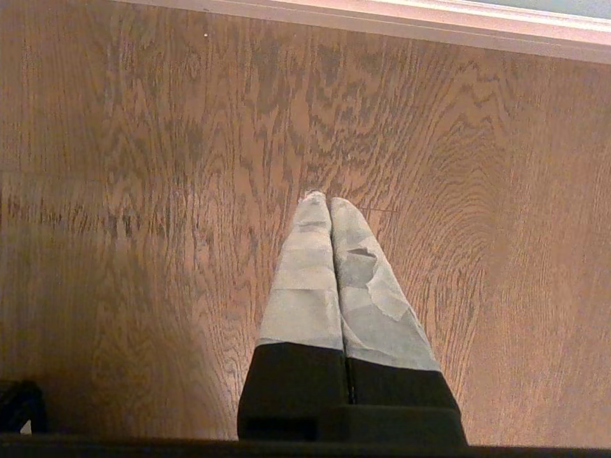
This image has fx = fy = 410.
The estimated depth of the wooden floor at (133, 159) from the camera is 52.4 centimeters.
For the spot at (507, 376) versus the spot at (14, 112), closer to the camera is the spot at (14, 112).
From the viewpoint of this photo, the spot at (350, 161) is 55.0 centimeters away.
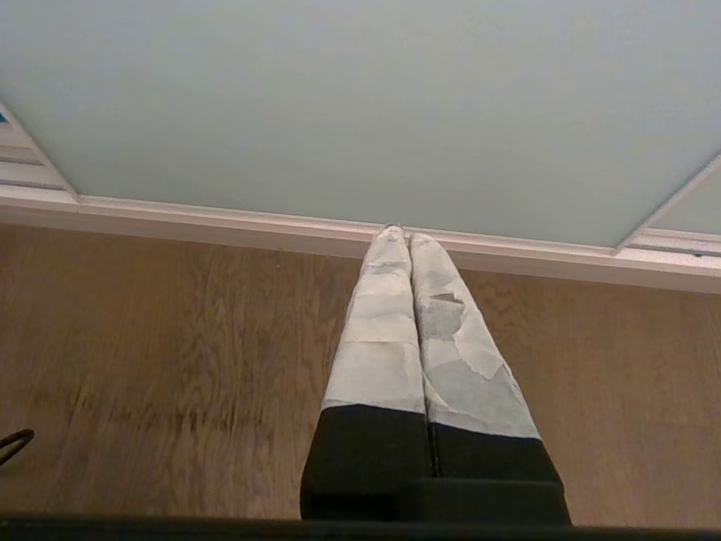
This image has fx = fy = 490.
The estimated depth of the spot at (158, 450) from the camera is 65.7 centimeters.
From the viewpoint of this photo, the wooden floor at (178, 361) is 71.1 centimeters away.
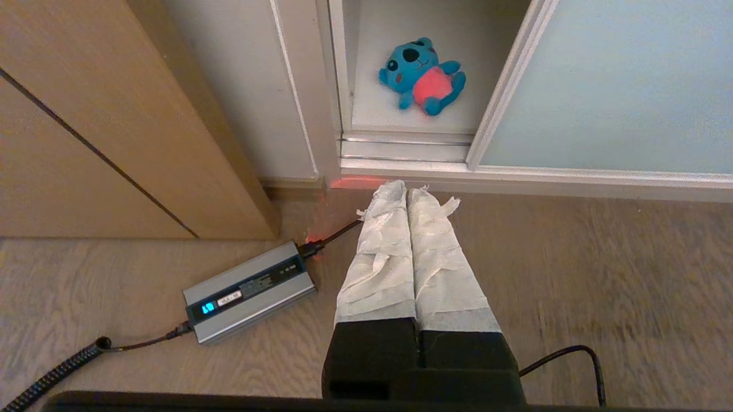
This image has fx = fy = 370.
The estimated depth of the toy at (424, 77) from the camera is 76.0 centimeters.
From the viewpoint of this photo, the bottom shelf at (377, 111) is 81.7 centimeters away.
